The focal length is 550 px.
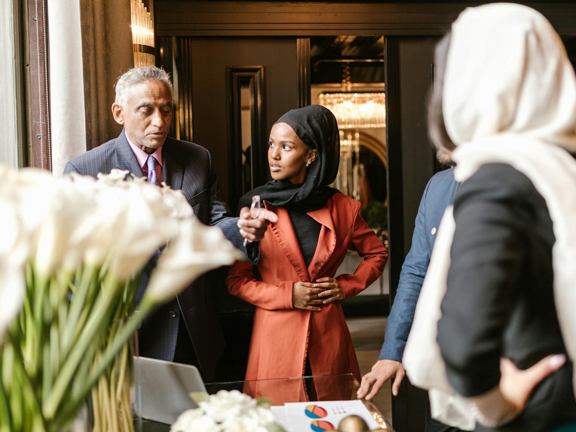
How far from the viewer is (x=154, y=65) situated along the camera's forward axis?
2.66 meters

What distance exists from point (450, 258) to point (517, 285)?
101mm

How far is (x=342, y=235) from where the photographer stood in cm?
214

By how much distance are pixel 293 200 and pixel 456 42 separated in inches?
48.3

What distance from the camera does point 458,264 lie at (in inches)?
31.4

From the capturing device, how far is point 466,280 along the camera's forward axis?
78 centimetres

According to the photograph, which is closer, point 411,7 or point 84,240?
point 84,240

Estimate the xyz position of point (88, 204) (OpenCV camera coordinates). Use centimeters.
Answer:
(-25, -1, 70)

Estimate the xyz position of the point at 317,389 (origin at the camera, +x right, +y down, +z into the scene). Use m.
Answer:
(0.08, 0.47, 1.49)

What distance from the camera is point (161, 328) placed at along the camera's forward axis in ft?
6.25

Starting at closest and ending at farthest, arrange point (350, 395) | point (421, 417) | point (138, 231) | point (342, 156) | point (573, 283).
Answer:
point (138, 231)
point (573, 283)
point (350, 395)
point (421, 417)
point (342, 156)

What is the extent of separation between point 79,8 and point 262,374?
1.45 m

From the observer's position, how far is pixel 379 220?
23.7 feet

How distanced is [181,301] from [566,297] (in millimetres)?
1379

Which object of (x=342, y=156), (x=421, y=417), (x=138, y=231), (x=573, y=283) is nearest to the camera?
(x=138, y=231)

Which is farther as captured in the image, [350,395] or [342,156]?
[342,156]

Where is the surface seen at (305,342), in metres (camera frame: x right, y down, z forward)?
(0.06, 0.45, 1.96)

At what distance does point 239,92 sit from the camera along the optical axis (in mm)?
3373

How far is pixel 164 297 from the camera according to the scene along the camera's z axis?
2.32 ft

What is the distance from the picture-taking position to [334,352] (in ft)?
6.57

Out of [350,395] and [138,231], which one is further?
[350,395]

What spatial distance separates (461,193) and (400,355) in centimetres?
96

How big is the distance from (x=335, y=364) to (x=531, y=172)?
4.50 ft
